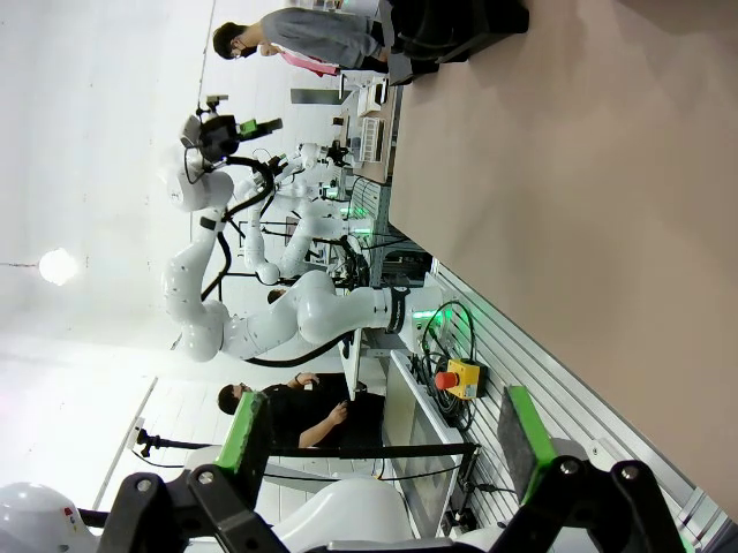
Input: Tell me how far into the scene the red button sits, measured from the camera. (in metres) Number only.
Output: 0.86
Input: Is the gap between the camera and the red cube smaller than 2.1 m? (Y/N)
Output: Not in frame
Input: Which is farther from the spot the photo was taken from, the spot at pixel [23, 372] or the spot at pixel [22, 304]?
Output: spot at pixel [22, 304]
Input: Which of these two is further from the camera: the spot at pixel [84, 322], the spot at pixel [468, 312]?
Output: spot at pixel [84, 322]
